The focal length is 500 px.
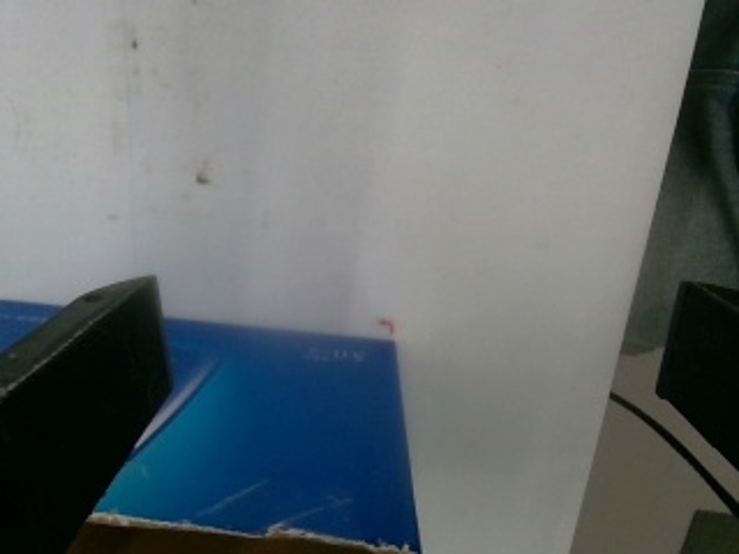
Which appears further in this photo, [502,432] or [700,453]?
[700,453]

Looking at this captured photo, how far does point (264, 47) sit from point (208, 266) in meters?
0.125

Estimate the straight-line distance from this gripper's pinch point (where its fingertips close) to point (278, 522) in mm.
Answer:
86

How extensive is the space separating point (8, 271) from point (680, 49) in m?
0.396

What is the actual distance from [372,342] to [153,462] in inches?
5.91

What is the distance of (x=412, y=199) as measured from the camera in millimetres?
284

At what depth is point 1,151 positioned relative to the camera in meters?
0.274

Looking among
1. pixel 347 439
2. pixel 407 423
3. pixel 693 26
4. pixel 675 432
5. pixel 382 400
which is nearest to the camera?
pixel 347 439

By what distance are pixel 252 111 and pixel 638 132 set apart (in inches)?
8.30

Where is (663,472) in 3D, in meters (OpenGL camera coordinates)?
(0.651, -0.432, -1.109)

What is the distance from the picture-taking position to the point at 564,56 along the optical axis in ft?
0.867

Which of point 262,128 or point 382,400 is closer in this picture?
point 382,400

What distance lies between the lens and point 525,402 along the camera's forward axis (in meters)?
0.320

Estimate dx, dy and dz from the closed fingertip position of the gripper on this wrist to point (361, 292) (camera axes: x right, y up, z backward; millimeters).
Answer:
(-13, -1, -185)

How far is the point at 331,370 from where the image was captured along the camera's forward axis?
0.258 metres

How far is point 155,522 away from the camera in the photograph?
0.148 metres

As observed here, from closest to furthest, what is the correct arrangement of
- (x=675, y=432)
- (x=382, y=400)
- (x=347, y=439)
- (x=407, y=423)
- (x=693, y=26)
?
(x=347, y=439)
(x=382, y=400)
(x=693, y=26)
(x=407, y=423)
(x=675, y=432)

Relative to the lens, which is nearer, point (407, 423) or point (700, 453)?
point (407, 423)

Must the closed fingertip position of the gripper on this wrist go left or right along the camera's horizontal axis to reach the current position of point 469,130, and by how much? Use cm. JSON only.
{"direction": "right", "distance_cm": 4.7}

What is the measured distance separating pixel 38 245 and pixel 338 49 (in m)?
0.206

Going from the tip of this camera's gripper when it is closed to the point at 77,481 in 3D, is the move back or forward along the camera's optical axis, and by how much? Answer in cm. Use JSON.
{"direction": "back", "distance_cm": 4.4}

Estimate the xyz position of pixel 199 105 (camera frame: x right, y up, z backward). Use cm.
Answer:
(-9.2, 9.3, -26.9)

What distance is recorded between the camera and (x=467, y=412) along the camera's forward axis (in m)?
0.321

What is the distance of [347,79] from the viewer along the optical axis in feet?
0.875

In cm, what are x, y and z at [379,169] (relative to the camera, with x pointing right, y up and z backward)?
(0.6, 6.0, -28.0)

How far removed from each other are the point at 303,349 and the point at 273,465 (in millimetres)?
103

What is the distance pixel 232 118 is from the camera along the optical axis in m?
0.271
